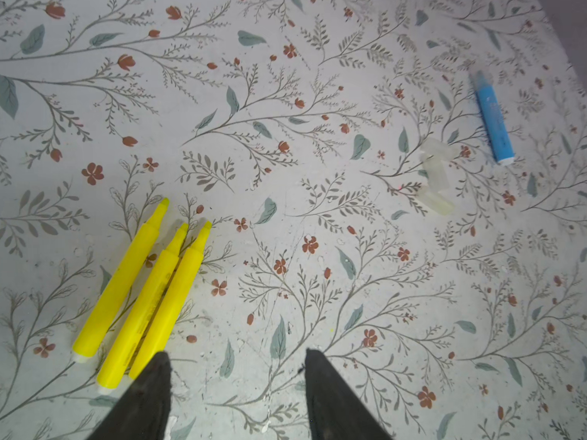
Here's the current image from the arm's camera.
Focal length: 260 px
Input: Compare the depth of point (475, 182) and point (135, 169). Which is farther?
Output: point (475, 182)
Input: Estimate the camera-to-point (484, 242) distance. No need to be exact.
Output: 33 cm
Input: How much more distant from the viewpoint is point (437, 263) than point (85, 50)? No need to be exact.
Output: 11 cm
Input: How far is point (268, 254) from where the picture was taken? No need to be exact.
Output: 23 cm
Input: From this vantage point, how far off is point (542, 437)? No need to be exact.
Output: 31 cm
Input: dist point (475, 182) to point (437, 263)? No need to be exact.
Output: 11 cm
